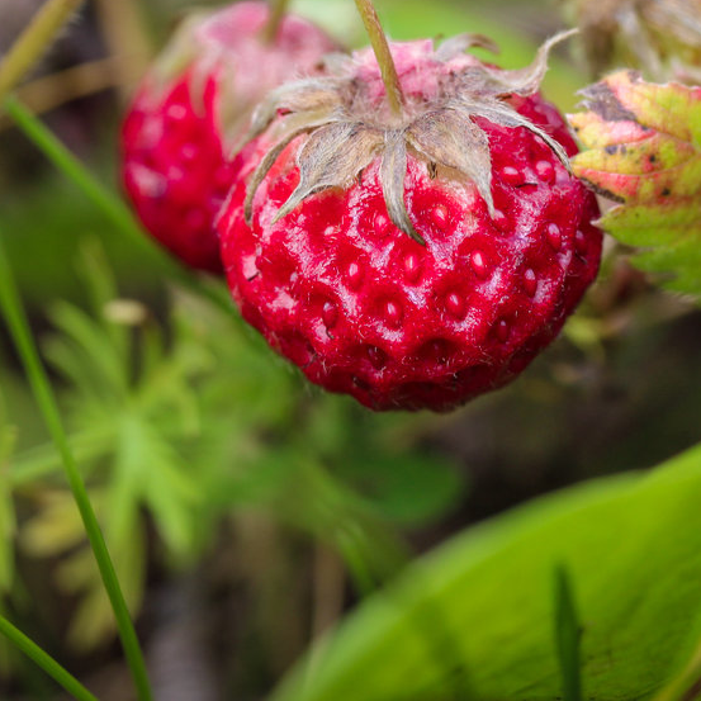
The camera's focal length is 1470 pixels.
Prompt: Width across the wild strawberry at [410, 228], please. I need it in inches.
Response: 0.5

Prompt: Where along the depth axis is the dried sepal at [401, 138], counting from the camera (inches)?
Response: 2.1

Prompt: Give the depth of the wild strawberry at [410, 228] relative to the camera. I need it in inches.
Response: 2.0

